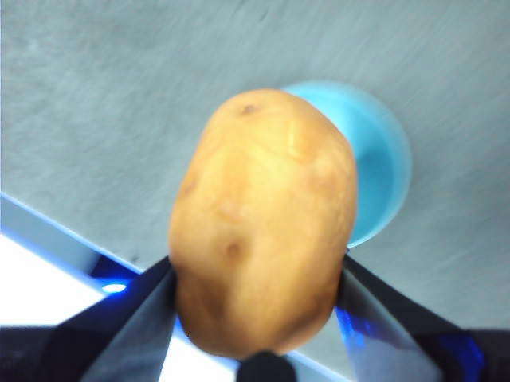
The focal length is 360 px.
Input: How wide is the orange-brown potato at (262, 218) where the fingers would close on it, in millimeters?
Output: roughly 53mm
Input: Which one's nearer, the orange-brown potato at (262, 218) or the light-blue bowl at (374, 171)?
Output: That would be the orange-brown potato.
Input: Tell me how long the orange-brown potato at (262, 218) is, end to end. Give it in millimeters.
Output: It comes to about 80mm.
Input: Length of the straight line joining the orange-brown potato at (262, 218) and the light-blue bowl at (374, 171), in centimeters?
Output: Approximately 19.1cm.
